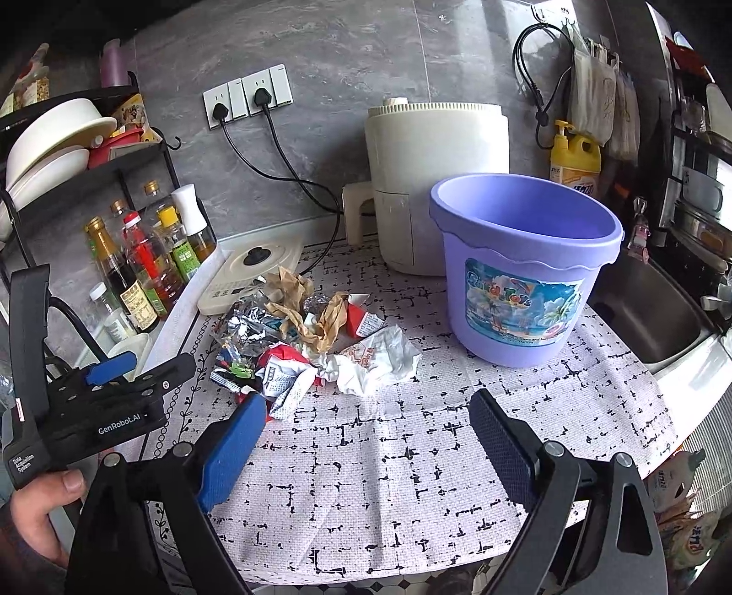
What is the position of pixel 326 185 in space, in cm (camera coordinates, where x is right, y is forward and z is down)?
(-8.1, 53.2, -26.3)

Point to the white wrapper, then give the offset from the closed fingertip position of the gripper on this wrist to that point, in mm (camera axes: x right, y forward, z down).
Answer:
(375,362), offset (9, 163, 14)

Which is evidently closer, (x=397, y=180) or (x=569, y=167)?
(x=397, y=180)

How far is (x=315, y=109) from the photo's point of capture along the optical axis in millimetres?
427

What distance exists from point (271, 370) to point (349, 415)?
8.9cm

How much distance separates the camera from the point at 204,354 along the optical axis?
368mm

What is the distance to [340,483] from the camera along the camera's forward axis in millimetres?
215

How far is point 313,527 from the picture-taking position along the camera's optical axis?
0.601 feet

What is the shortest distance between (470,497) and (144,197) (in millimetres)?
802

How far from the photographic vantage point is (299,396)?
0.264m

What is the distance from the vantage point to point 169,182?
0.464 metres

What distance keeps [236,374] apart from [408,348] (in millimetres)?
189

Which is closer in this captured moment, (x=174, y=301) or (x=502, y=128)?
(x=502, y=128)

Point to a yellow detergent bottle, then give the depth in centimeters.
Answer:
(574,160), 41.1 centimeters

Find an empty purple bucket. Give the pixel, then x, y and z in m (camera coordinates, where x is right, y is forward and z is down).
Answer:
[522, 275], at (0.120, 0.190, -0.030)

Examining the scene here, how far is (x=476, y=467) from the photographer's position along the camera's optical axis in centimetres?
20.5

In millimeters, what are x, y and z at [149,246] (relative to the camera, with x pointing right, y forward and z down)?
(-381, 376, -120)

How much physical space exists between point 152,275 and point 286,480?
42.1 cm

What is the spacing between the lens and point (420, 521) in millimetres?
177

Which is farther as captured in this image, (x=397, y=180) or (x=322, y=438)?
(x=397, y=180)

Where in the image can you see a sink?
(650, 321)
